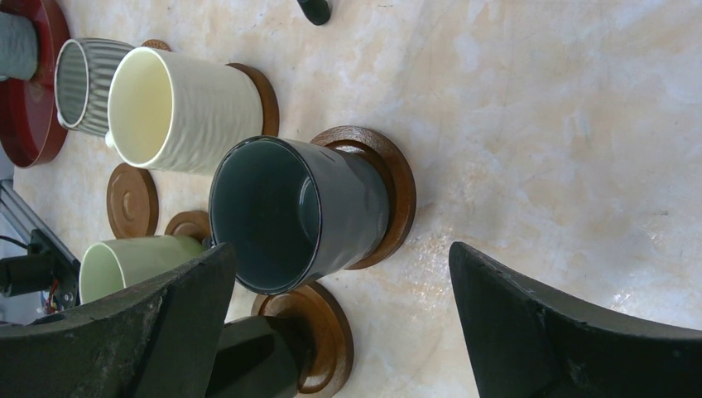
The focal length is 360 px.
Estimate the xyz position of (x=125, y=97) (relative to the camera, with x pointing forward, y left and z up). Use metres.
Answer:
(0.292, 0.186, 0.085)

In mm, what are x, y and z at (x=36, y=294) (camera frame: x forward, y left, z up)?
(631, 563, -166)

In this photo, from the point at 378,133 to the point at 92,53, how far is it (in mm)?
291

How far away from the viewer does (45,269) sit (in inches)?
22.56

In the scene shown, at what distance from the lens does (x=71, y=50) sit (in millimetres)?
351

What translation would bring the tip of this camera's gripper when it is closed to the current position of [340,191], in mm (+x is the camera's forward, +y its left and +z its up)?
(47, 2, 26)

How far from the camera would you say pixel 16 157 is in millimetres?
619

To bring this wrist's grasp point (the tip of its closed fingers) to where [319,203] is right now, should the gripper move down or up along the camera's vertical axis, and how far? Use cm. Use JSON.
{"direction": "up", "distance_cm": 1.9}

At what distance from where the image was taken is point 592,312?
0.080m

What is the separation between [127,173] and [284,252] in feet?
1.025

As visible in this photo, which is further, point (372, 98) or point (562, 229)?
point (372, 98)

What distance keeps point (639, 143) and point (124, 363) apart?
0.237 metres

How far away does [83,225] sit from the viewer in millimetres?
551

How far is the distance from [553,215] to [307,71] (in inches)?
8.49

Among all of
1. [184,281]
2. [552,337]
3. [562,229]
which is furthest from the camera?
[562,229]

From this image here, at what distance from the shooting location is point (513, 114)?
0.218 m

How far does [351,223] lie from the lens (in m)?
0.202

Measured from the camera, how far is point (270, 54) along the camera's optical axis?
0.323 m

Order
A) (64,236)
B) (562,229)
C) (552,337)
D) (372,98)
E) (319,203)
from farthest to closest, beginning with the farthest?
(64,236), (372,98), (562,229), (319,203), (552,337)

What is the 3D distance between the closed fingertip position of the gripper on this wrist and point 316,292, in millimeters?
159

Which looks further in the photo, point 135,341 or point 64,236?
point 64,236

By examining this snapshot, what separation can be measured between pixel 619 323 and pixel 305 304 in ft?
0.846

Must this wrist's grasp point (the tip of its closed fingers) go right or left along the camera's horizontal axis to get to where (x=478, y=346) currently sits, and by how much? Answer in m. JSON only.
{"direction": "right", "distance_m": 0.046}

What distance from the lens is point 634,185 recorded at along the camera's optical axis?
0.188 metres

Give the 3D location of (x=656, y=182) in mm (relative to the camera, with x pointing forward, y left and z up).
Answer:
(183, -158, 10)

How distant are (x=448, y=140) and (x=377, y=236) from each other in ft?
0.262
